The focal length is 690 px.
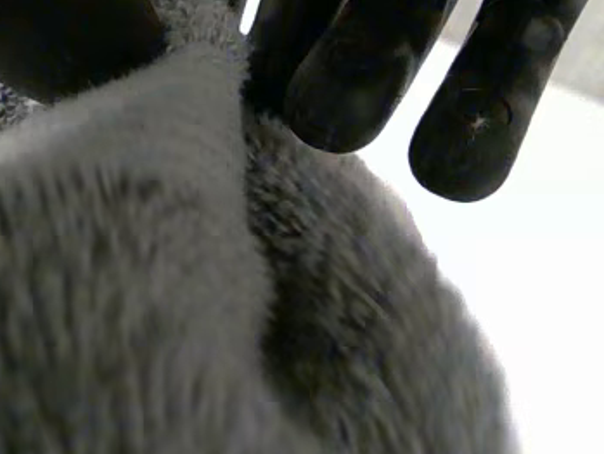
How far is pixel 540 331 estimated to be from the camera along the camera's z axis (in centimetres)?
38.9

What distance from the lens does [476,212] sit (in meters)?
0.454

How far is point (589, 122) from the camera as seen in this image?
0.580 metres

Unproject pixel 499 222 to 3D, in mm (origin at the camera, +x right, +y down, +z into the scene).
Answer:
(126, -3, 449)

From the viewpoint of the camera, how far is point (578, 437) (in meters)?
0.345

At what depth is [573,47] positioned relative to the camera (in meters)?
0.600

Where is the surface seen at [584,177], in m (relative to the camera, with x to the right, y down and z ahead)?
(0.205, -0.037, 0.512)

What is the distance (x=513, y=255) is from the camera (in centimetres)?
42.9

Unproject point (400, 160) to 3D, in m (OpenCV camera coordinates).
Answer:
(0.068, -0.047, 0.484)

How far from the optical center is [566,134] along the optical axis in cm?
55.6

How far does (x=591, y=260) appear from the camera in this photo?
440mm

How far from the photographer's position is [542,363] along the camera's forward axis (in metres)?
0.374
